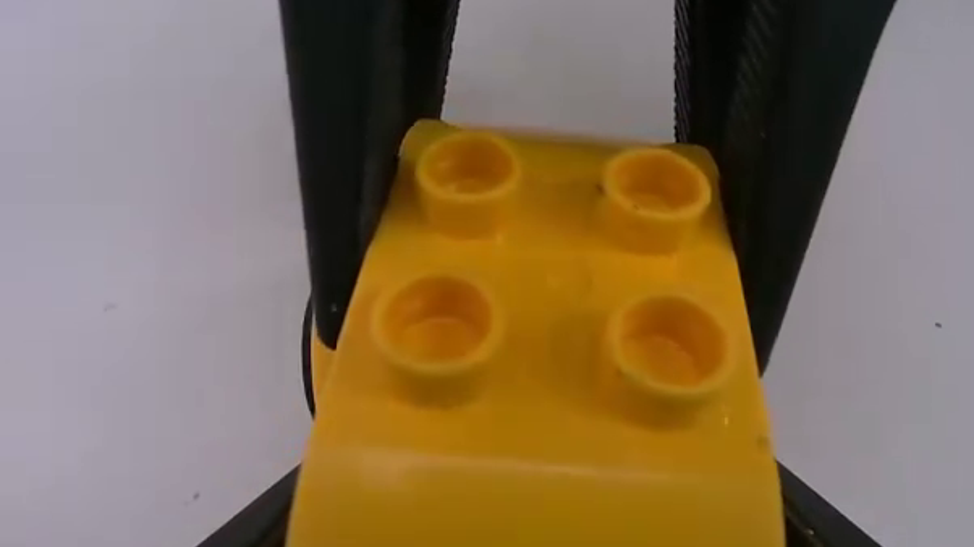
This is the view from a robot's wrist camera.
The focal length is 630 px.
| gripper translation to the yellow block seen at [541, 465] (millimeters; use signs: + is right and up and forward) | (0, 37, -33) |
